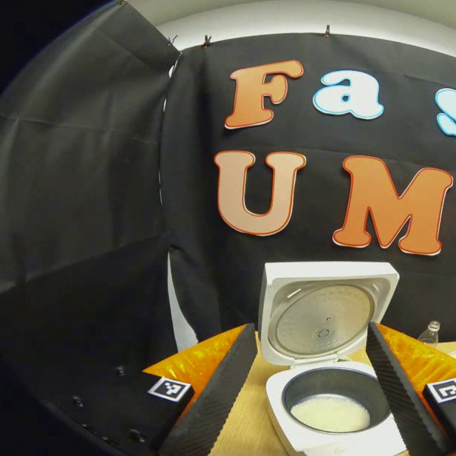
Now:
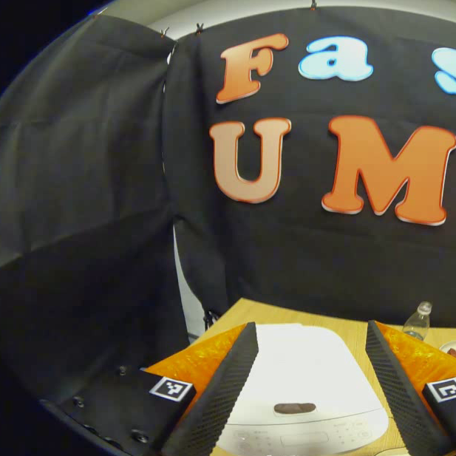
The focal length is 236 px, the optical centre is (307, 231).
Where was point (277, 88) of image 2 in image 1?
[289, 119]
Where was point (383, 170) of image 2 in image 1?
[389, 207]
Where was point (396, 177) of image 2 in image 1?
[400, 214]
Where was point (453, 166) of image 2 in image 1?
[448, 203]
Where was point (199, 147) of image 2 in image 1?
[198, 173]
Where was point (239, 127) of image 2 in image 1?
[249, 157]
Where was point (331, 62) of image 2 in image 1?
[345, 98]
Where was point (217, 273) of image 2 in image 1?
[212, 304]
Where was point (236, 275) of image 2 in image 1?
[231, 305]
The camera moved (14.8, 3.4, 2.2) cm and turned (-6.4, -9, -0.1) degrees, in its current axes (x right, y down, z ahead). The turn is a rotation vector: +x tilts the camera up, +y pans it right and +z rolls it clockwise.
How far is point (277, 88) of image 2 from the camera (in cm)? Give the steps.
Match in image 1: (289, 119)
Lens distortion: too large to triangulate
Depth ≈ 62.5 cm
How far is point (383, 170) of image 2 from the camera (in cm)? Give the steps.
Match in image 1: (389, 207)
Lens distortion: too large to triangulate
Depth ≈ 61.0 cm
